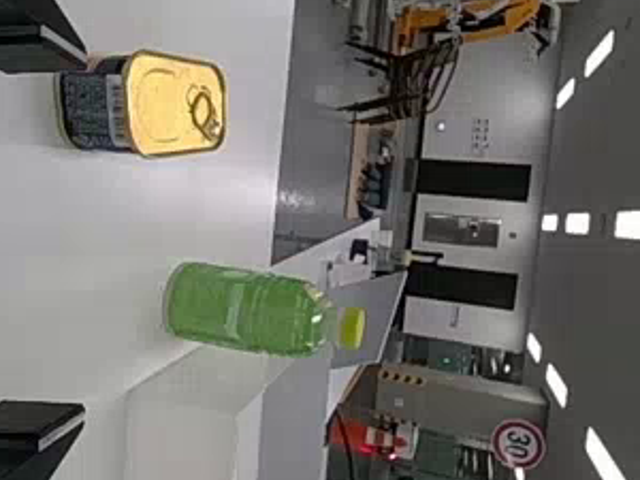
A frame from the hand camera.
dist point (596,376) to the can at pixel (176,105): 5.7 meters
